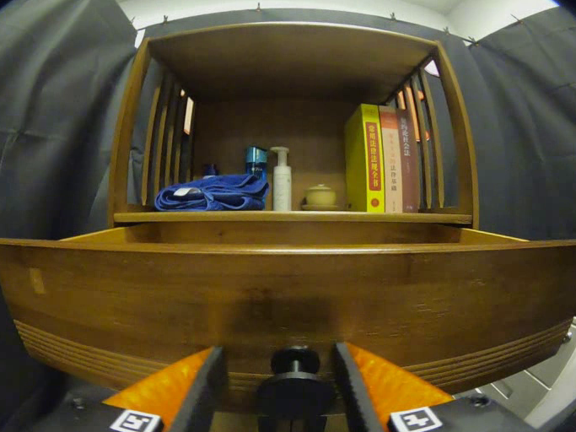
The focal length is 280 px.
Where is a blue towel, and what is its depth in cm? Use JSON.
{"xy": [218, 193], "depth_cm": 41.0}
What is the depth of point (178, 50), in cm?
38.0
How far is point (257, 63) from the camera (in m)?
0.47
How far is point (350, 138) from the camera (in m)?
0.59
